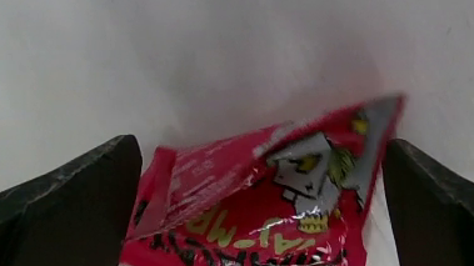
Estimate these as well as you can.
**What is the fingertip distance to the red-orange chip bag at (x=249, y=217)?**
~0.020 m

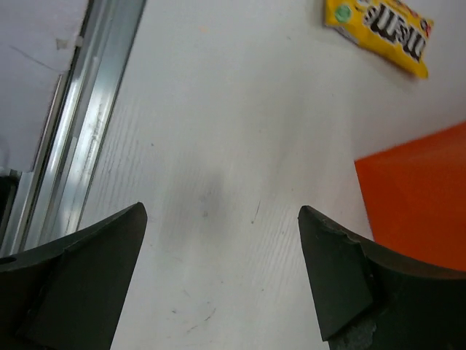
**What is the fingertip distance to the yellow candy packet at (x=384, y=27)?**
~0.254 m

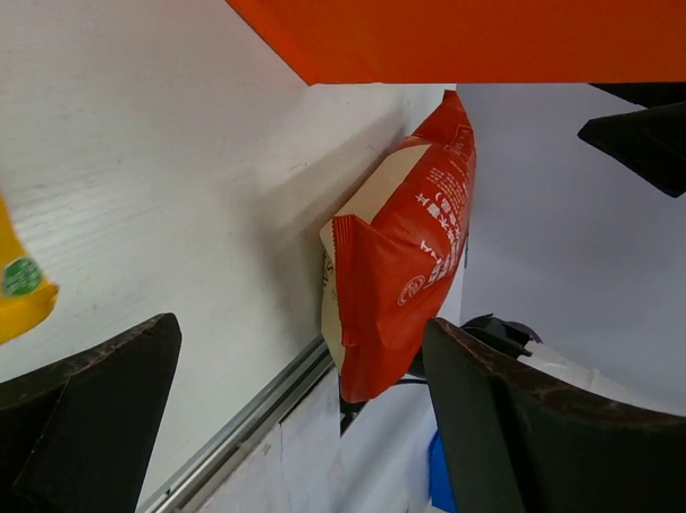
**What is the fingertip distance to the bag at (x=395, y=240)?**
~0.157 m

